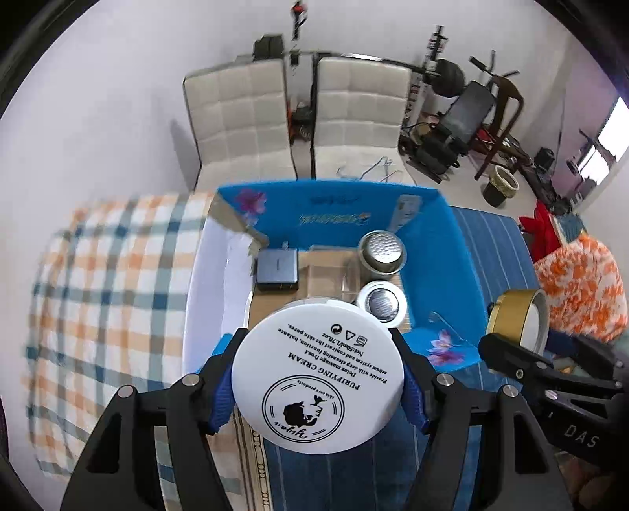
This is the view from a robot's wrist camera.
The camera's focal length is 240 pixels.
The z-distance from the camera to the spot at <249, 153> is 925 mm.
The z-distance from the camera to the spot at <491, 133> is 1345 mm.
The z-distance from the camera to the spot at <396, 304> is 308 mm.
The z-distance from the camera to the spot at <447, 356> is 238 mm.
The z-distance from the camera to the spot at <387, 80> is 702 mm.
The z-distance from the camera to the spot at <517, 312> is 97 mm.
